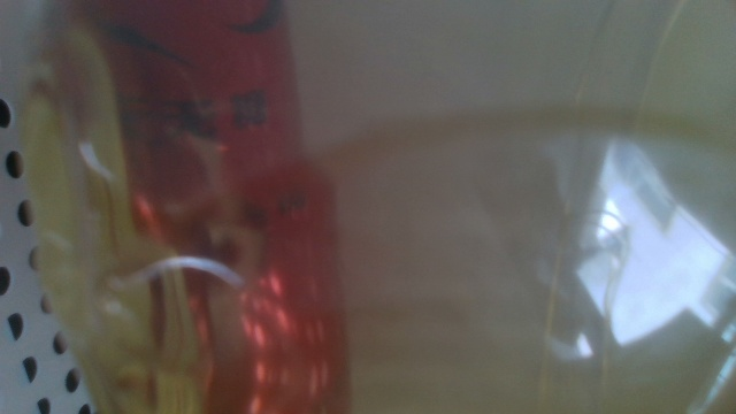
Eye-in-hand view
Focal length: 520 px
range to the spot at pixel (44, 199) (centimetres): 19.2
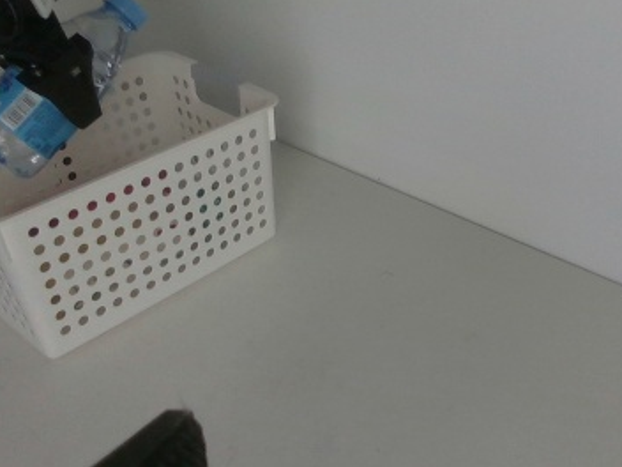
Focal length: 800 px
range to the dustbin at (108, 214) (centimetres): 62.4
